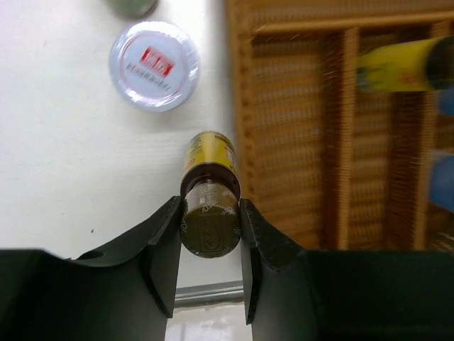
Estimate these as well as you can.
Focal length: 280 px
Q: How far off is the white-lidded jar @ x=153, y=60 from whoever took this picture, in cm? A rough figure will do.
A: From where the picture was taken, the white-lidded jar @ x=153, y=60 is about 19 centimeters away.
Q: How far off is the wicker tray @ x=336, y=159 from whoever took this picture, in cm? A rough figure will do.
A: From where the picture was taken, the wicker tray @ x=336, y=159 is about 28 centimeters away.
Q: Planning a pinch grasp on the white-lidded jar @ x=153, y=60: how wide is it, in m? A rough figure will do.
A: In reality, the white-lidded jar @ x=153, y=60 is 0.06 meters wide.
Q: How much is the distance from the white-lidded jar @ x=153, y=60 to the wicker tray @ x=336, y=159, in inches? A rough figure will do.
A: The distance separating the white-lidded jar @ x=153, y=60 and the wicker tray @ x=336, y=159 is roughly 8 inches.
